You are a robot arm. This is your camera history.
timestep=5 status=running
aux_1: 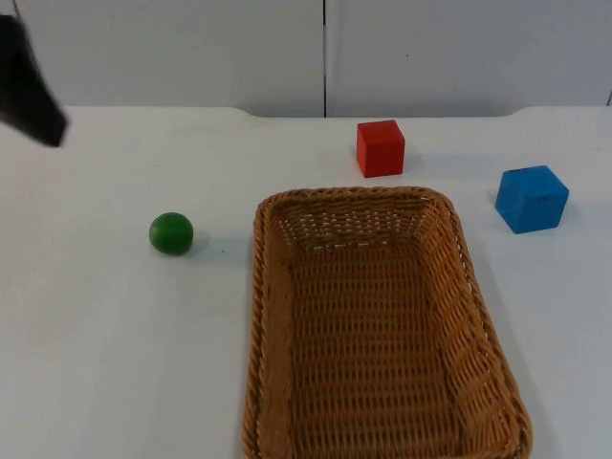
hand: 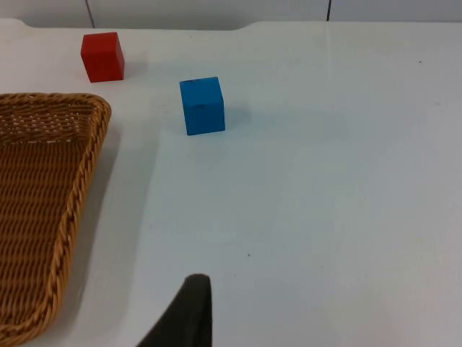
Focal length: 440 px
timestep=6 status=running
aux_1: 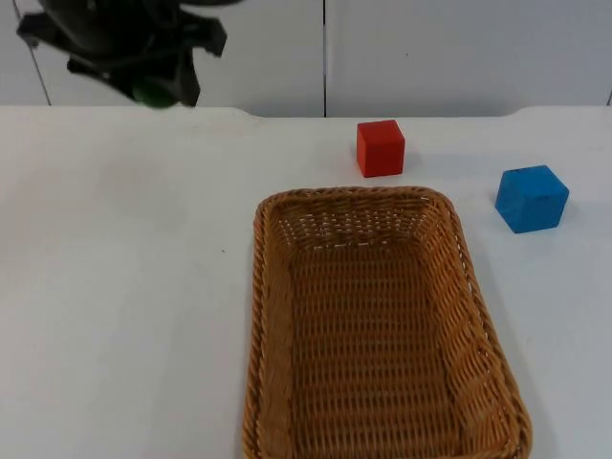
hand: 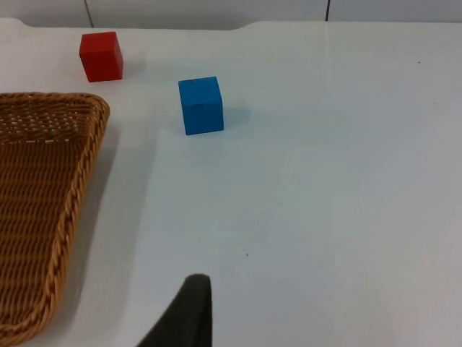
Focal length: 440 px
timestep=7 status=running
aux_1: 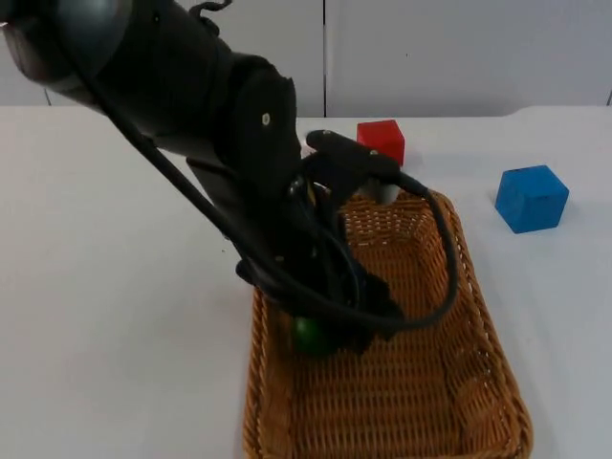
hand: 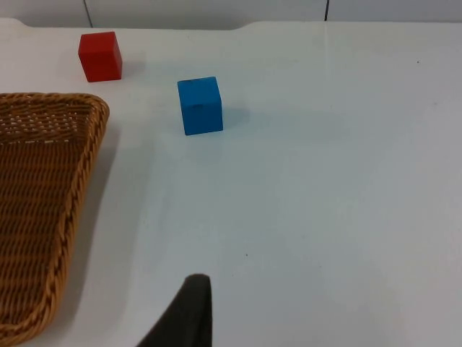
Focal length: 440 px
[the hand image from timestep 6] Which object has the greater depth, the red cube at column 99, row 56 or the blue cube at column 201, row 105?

The red cube.

